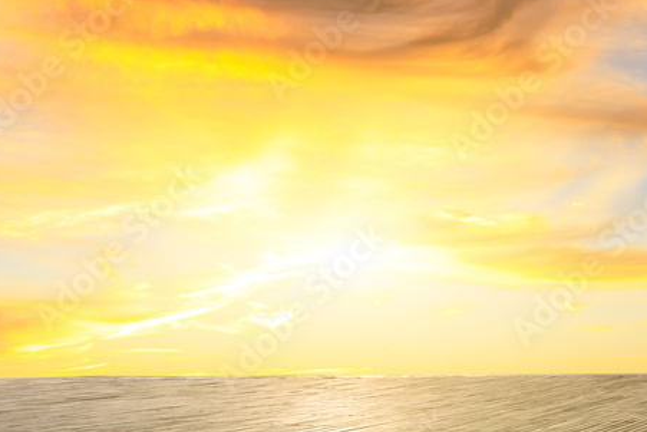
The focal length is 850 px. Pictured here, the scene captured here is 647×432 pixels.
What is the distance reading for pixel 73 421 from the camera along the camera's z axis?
11.4 meters

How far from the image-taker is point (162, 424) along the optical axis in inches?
436

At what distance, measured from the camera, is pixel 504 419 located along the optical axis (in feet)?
36.4

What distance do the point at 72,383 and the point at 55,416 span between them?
5.65 m

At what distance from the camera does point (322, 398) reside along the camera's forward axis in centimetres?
1440

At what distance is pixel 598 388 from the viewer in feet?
51.9

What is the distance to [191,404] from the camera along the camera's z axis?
13.5 meters

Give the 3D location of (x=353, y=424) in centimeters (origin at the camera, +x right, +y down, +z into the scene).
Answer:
(39, 270, 1089)

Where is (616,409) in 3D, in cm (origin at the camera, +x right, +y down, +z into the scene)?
(436, 288, 1210)

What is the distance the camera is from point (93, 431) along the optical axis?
10.4 m

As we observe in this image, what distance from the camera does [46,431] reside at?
34.3 ft

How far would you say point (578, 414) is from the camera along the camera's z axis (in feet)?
38.1

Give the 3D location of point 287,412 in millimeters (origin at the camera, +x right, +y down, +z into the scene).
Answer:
(-505, 2835, 12207)
